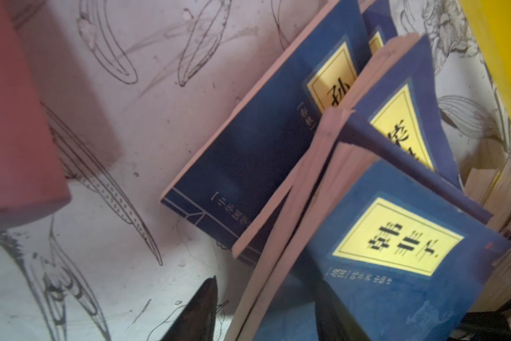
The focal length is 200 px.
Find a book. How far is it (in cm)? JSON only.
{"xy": [225, 184], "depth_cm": 10.0}
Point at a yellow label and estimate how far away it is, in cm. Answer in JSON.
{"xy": [391, 238], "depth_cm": 9.9}
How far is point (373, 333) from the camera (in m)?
0.124
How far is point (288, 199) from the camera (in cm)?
9.2
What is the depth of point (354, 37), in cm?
10.6
